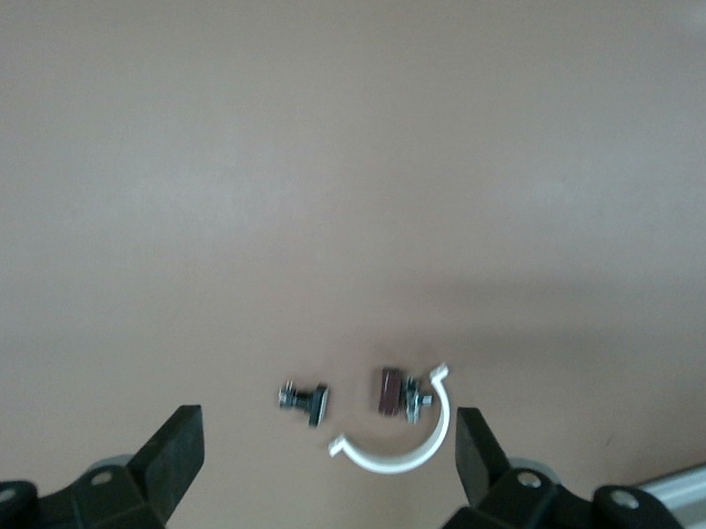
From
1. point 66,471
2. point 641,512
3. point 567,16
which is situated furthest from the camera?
point 66,471

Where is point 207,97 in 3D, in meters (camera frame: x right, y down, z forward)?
(-0.192, -0.221, 0.567)

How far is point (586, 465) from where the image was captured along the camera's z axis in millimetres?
616

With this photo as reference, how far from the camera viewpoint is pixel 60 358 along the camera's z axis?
59.3 cm

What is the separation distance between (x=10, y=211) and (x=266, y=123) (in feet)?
1.192

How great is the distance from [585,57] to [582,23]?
4.3 centimetres

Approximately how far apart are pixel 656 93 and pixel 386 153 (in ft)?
1.223

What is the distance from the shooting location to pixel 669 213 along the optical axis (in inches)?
23.11

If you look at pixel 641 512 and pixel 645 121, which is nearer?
pixel 641 512

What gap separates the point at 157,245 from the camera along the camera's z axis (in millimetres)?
582

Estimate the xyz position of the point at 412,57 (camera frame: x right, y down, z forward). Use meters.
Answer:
(0.078, -0.273, 0.566)

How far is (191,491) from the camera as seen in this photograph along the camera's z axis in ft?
2.005

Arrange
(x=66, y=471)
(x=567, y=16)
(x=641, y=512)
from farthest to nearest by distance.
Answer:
(x=66, y=471)
(x=567, y=16)
(x=641, y=512)

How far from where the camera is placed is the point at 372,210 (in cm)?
58.2

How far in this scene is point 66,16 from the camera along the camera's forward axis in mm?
556

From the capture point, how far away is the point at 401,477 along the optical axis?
613 millimetres

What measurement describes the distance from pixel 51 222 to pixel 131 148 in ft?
0.488

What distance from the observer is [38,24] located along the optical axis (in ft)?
1.825

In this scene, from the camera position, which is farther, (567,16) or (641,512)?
(567,16)

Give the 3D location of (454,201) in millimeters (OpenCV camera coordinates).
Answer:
(138, -86, 582)

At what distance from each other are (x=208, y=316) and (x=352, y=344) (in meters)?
0.202

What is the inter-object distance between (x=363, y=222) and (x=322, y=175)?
0.272ft
